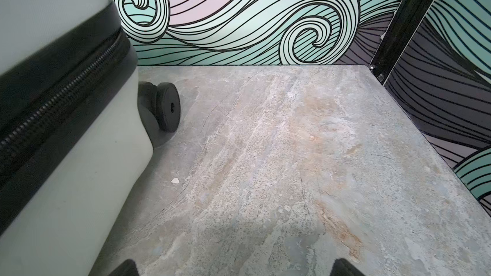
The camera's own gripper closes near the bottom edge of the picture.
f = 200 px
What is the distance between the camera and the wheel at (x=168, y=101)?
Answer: 24.4 centimeters
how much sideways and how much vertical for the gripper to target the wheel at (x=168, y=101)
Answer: left by 7.9 centimeters and up by 3.9 centimeters
